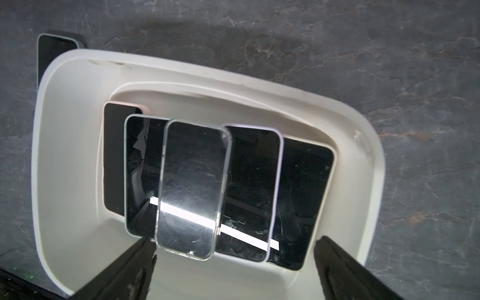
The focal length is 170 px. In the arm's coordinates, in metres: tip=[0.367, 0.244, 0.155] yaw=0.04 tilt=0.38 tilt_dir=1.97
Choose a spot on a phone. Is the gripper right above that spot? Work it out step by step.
Phone: pixel (117, 110)
Where the gripper would land: (248, 187)
Gap right in the image ≈ -0.174 m
Gap up in the image ≈ 0.082 m
Image right, in the arm's axes = (cos(yaw), sin(yaw)) = (cos(0.04), sin(0.04)) = (0.999, 0.040)
Image up, in the arm's axes = (-sin(yaw), cos(yaw)) = (-0.040, 0.999)
Move = gap right × image right + gap up × image up = -0.174 × (0.999, 0.040) + 0.082 × (-0.040, 0.999) = (-0.177, 0.075) m
Goal = tip + move = (0.367, 0.244) + (-0.177, 0.075) = (0.190, 0.319) m
Distance to move = √((-0.177)² + 0.075²) = 0.192 m
Lined up (within 0.02 m)? 0.192 ≥ 0.02, so no
